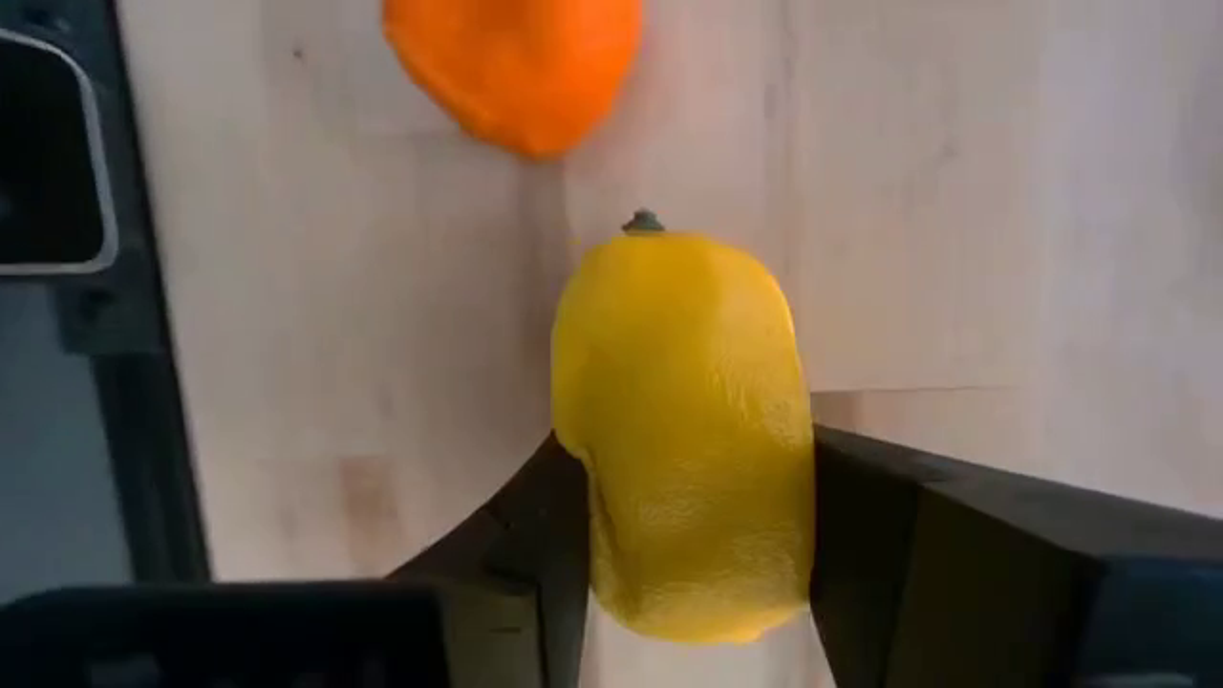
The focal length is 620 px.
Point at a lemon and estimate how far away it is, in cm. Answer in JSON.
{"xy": [681, 408], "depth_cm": 8.6}
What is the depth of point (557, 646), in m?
0.069
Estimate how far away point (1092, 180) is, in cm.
10.2
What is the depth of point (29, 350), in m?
0.126
